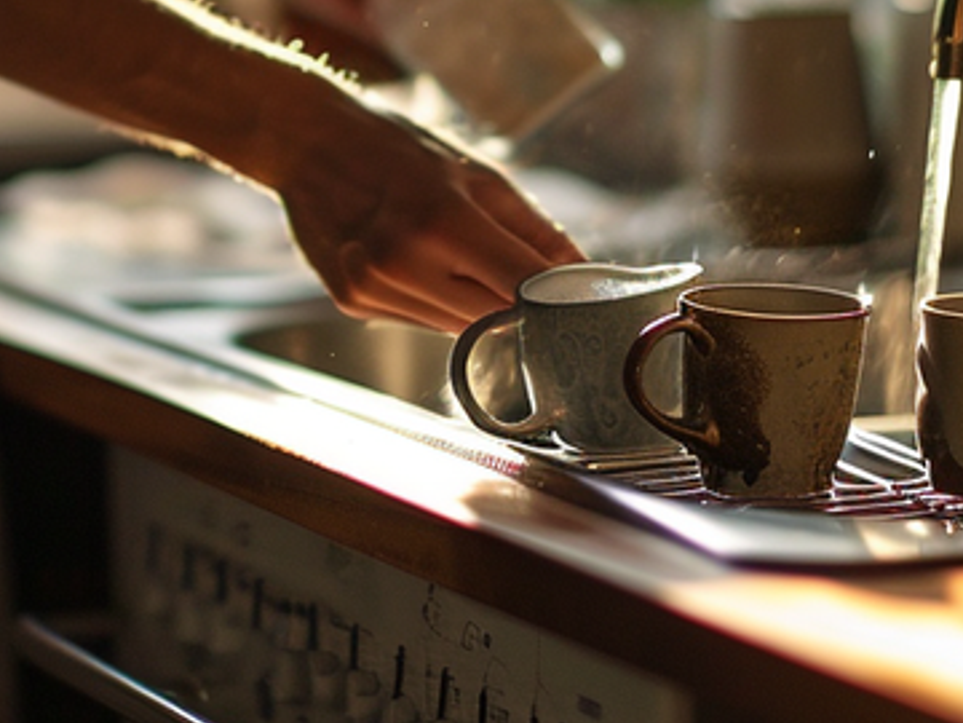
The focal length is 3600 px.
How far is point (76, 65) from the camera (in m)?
1.728
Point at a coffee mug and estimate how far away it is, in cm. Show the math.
Location: (761, 384)
Edge pixels: (728, 496), (787, 285)
Apparent size = √((787 − 728)² + (496 − 285)²) = 219 px
True size ≈ 9.6 cm
Depth = focal length × true size ÷ apparent size = 3600 × 9.6 ÷ 219 = 157.8 cm
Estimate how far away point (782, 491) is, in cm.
157.9
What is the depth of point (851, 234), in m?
2.146
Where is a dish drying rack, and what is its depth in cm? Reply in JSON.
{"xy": [916, 510], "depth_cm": 156.6}
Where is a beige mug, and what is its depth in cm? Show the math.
Location: (573, 352)
Edge pixels: (485, 429), (691, 263)
Apparent size = √((691 − 485)² + (429 − 263)²) = 265 px
True size ≈ 12.3 cm
Depth = focal length × true size ÷ apparent size = 3600 × 12.3 ÷ 265 = 167.1 cm
